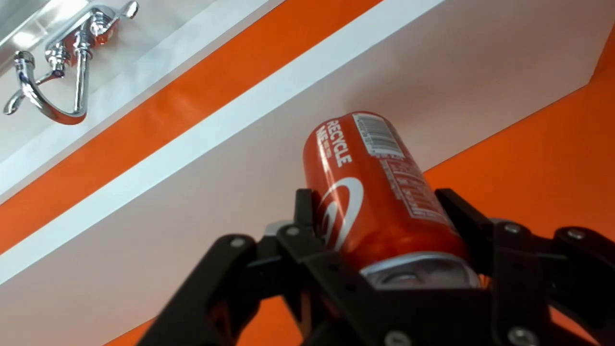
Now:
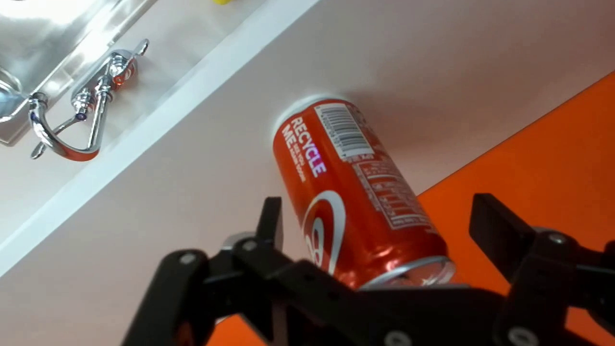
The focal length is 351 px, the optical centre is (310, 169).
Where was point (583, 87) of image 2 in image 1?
[537, 108]
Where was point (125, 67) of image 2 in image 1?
[108, 27]
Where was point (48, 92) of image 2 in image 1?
[18, 43]
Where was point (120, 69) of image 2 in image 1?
[102, 28]
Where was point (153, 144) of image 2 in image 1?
[213, 145]
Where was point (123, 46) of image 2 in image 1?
[105, 3]
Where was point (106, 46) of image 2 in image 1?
[86, 2]
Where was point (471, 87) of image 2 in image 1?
[458, 107]
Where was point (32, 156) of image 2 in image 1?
[6, 112]
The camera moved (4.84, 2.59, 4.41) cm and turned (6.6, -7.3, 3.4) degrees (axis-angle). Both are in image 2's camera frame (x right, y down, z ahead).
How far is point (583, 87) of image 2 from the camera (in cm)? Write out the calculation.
In image 1: (537, 108)
Lens distortion: small
Without the rotation = (537, 108) rotated by (-6.6, 7.3, -3.4) degrees = (599, 129)
Shift in y = 129 - 87 = 42 px
Pixels from centre = 129 - 169 = -40 px
Depth = (focal length * move down - pixels from centre * move ahead) / shift = (351 * 2.59 - (-40) * 4.41) / 42 = (909.09 - (-176.4)) / 42 = 1085.49 / 42 = 25.8 cm
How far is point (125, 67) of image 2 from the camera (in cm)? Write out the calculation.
In image 1: (108, 27)
Lens distortion: small
Without the rotation = (108, 27) rotated by (-6.6, 7.3, -3.4) degrees = (164, 89)
Shift in x = 164 - 125 = 39 px
Pixels from centre = 164 - 310 = -146 px
Depth = (focal length * move right - pixels from centre * move ahead) / shift = (351 * 4.84 - (-146) * 4.41) / 39 = (1698.84 - (-643.86)) / 39 = 2342.7 / 39 = 60.1 cm
